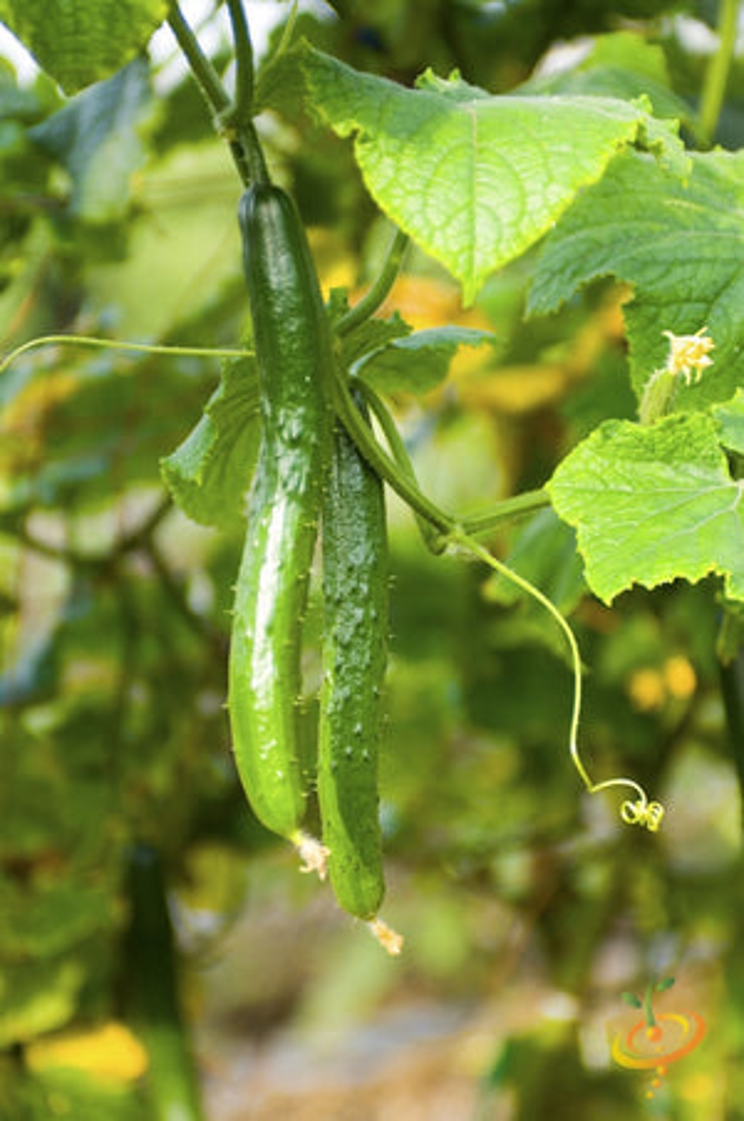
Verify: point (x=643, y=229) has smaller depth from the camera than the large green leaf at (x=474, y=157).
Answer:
Nope.
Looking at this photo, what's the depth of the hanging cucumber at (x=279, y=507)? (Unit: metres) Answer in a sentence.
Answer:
The hanging cucumber at (x=279, y=507) has a depth from the camera of 0.778 metres.
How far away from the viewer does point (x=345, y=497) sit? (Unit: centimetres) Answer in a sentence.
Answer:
From the lens, point (x=345, y=497) is about 81.6 centimetres away.
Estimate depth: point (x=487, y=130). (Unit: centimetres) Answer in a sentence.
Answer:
From the viewpoint of this photo, point (x=487, y=130) is 75.5 centimetres away.
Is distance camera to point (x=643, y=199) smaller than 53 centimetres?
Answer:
Nope.
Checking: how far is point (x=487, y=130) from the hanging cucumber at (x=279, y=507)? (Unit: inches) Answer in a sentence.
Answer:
The hanging cucumber at (x=279, y=507) lies at a distance from point (x=487, y=130) of about 6.1 inches.
